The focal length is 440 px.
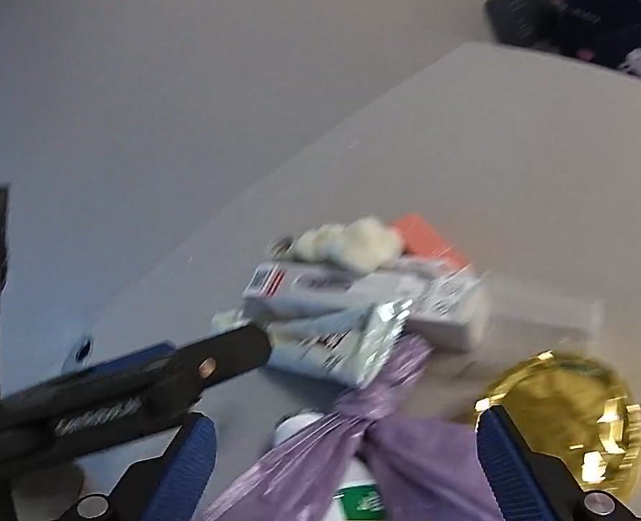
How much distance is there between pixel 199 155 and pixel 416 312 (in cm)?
29.6

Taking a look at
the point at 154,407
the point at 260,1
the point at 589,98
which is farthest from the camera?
the point at 260,1

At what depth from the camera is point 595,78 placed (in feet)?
1.007

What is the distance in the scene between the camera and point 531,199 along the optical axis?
0.260 m

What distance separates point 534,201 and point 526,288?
0.070 meters

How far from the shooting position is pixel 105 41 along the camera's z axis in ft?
1.070

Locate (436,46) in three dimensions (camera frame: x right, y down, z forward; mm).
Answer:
(129, -251, 451)

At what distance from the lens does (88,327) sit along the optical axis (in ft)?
1.482

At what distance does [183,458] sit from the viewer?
90mm

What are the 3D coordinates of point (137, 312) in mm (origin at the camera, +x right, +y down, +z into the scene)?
(-189, 50, 423)

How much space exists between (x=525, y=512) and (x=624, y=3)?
52.5 cm

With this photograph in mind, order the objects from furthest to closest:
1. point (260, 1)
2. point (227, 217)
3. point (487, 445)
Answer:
point (227, 217)
point (260, 1)
point (487, 445)

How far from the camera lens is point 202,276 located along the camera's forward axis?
39.8 centimetres

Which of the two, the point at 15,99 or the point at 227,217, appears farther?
the point at 227,217

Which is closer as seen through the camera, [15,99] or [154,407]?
[154,407]

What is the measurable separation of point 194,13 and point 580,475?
0.432 m

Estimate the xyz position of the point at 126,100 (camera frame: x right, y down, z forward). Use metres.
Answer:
(-0.180, -0.152, 0.361)

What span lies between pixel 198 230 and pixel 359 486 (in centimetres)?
35.5

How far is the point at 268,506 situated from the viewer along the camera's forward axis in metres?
0.152

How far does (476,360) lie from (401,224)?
102 millimetres

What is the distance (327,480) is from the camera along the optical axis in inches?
6.23

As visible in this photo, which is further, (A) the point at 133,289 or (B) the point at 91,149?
(A) the point at 133,289

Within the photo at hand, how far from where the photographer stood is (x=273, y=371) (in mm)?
274
